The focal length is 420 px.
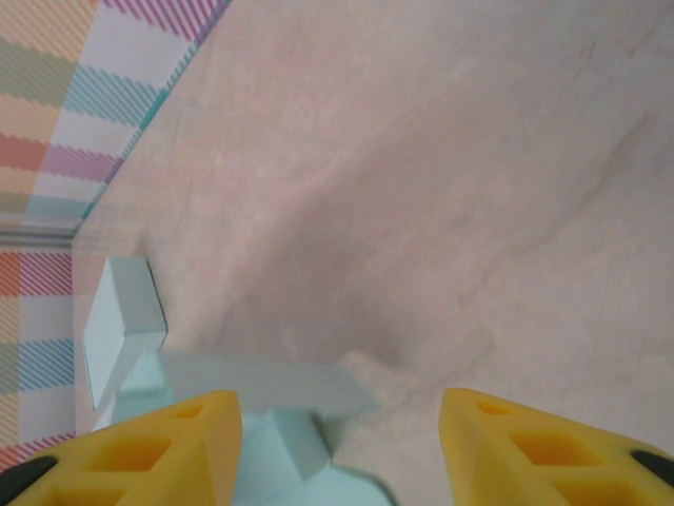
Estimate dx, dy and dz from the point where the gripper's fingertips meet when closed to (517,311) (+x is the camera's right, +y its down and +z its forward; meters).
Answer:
(0.071, -0.013, 0.069)

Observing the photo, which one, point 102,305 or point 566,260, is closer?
point 566,260

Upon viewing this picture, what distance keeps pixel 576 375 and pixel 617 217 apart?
57 millimetres

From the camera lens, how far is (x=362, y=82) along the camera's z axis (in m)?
0.230

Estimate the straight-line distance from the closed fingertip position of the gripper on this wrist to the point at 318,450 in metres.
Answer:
0.162

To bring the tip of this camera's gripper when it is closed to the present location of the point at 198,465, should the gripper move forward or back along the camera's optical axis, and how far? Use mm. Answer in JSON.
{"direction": "back", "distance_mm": 25}

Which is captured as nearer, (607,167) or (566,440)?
(566,440)

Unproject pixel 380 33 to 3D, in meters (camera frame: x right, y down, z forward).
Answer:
(0.026, -0.119, 0.221)

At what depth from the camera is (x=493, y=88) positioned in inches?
6.81

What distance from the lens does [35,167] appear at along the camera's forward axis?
23.46 inches

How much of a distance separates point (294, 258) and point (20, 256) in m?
0.779

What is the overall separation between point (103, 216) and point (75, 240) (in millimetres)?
204

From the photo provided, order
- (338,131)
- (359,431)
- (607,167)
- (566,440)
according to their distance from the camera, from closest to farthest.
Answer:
(566,440) < (607,167) < (359,431) < (338,131)

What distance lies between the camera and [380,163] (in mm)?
218

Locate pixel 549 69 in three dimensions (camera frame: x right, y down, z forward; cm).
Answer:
(8.3, -7.1, 15.7)

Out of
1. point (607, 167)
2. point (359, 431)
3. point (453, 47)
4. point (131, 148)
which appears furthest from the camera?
point (131, 148)

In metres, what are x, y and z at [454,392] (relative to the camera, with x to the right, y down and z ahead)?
(0.025, 0.029, 0.085)

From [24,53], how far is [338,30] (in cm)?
35.4

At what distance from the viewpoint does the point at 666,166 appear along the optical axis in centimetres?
12.9

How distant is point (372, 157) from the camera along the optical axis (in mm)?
222

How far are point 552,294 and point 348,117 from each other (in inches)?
5.73

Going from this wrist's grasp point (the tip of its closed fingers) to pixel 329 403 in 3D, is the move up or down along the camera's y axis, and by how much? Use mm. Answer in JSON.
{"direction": "down", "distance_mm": 33}

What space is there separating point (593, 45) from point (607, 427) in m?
0.133

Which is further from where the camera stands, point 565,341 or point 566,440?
point 565,341

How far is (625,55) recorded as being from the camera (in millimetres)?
138

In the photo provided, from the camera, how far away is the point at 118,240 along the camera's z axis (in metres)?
0.562

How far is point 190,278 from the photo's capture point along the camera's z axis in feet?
1.269
